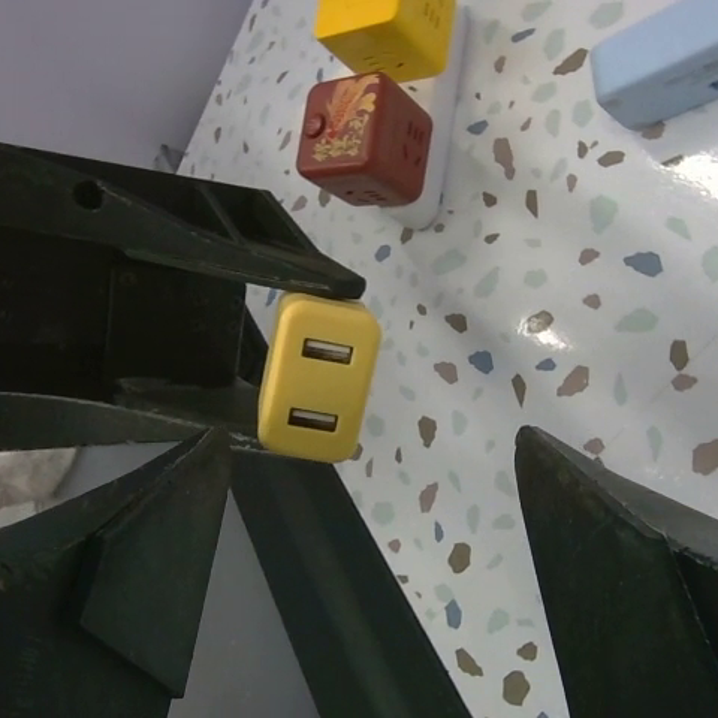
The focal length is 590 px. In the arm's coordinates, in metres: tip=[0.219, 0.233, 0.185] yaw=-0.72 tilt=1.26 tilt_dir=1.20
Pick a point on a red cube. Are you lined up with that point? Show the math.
Red cube: pixel (362, 139)
Spot straight below the gripper: (371, 438)
Offset right in the picture ≈ -0.097 m
Offset up in the picture ≈ 0.171 m
Picture right, in the arm's axes = (cos(yaw), sin(yaw)) = (cos(-0.72), sin(-0.72)) = (0.752, -0.659)
Picture up, in the arm's axes = (-sin(yaw), cos(yaw)) = (0.659, 0.752)
Move = offset right × picture right + offset up × picture up = -0.097 × (0.752, -0.659) + 0.171 × (0.659, 0.752) = (0.040, 0.193) m
Target = tip + move = (0.219, 0.233) + (0.040, 0.193) = (0.259, 0.426) m
Distance to move = √(0.040² + 0.193²) = 0.197 m
Lined up (within 0.02 m)? 0.197 ≥ 0.02, so no
